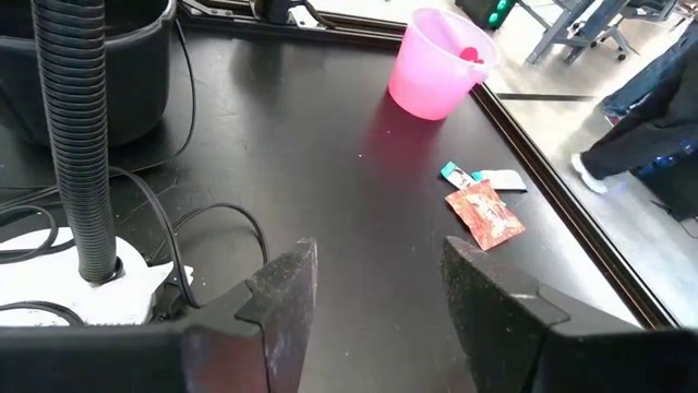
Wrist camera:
the pink cup along-axis offset from the jaw tips (millimeters):
432
gripper-frame in-plane gripper move to the pink cup (millimeters; positive means right and down):
[+111, -35]
claw tip to the red packet distance (millimeters):
384
